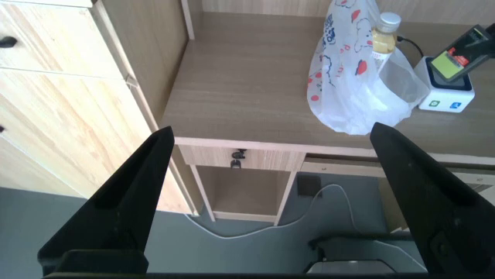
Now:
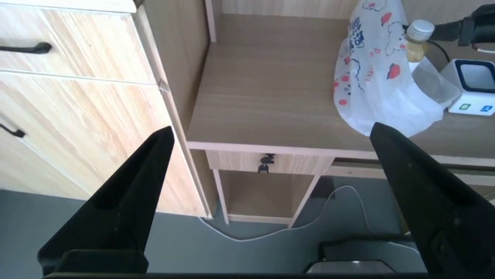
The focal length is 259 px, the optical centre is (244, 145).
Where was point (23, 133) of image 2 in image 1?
[2, 128]
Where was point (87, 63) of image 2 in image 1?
[54, 58]
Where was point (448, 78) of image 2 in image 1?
[419, 75]
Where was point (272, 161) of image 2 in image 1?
[243, 156]
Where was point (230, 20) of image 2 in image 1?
[210, 18]
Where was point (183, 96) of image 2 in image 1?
[157, 91]
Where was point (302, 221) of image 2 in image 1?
[287, 219]
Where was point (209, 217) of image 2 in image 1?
[196, 214]
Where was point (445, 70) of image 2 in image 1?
[418, 66]
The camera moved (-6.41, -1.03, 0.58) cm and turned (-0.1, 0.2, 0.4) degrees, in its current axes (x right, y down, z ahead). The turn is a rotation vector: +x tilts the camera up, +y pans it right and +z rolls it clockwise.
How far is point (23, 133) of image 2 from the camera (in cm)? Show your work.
Match in image 1: (2, 128)
Lens distortion: small
With the camera's turn undone = (2, 128) rotated by (0.1, -0.2, -0.4) degrees = (0, 129)
Shift in x = 0 - 23 = -23 px
Pixels from centre = 0 - 244 = -244 px
Depth = (focal length × move right - pixels from centre × move ahead) / shift = (259 × (-6.41) - (-244) × 0.58) / (-23) = (-1660.19 - (-141.52)) / (-23) = -1518.67 / (-23) = 66.0 cm
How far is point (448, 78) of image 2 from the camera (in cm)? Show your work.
Match in image 1: (419, 75)
Lens distortion: small
With the camera's turn undone = (419, 75) rotated by (0.1, -0.2, -0.4) degrees = (417, 73)
Shift in x = 417 - 448 = -31 px
Pixels from centre = 417 - 244 = 173 px
Depth = (focal length × move right - pixels from centre × move ahead) / shift = (259 × (-6.41) - 173 × 0.58) / (-31) = (-1660.19 - 100.34) / (-31) = -1760.53 / (-31) = 56.8 cm
